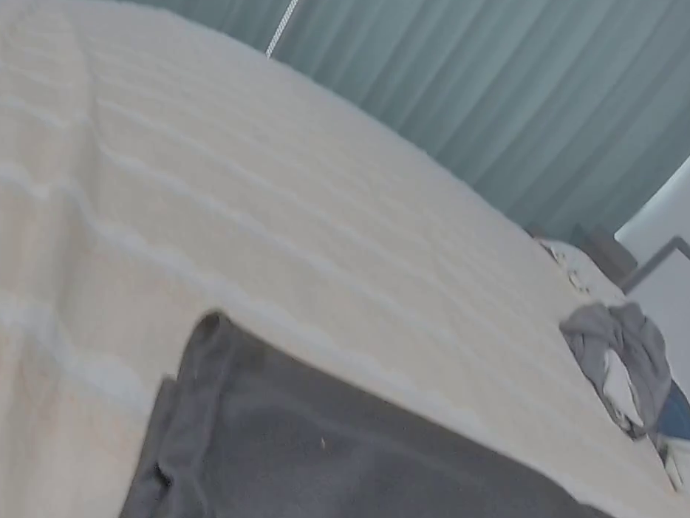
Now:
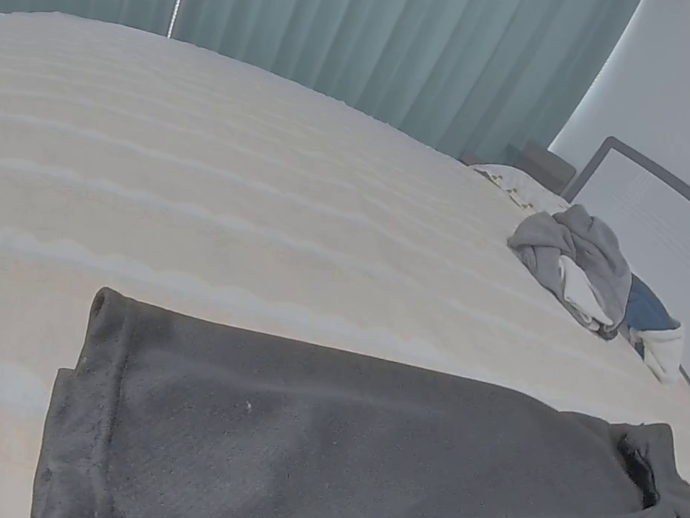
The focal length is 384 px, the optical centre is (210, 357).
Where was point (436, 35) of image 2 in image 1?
[527, 103]
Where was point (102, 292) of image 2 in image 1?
[215, 314]
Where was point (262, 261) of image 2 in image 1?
[342, 307]
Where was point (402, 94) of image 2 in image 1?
[483, 154]
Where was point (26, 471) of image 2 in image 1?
[120, 463]
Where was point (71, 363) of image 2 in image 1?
[172, 371]
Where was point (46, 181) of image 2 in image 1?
[157, 186]
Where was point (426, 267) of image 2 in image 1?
[484, 339]
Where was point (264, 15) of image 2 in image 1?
[363, 50]
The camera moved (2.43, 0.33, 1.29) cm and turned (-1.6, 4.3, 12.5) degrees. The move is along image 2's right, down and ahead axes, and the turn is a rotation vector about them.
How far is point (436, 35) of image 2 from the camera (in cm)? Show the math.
Same point in image 1: (527, 103)
Lens distortion: too large to triangulate
Depth: about 104.8 cm
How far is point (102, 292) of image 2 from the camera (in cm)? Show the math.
Same point in image 1: (215, 314)
Lens distortion: small
Without the rotation = (215, 314) rotated by (1.6, -4.3, -12.5) degrees = (176, 306)
Shift in x = 176 - 102 = 74 px
Pixels from centre = 176 - 210 = -34 px
Depth = (focal length * move right - pixels from centre * move ahead) / shift = (384 * 2.43 - (-34) * 1.29) / 74 = (933.12 - (-43.86)) / 74 = 976.98 / 74 = 13.2 cm
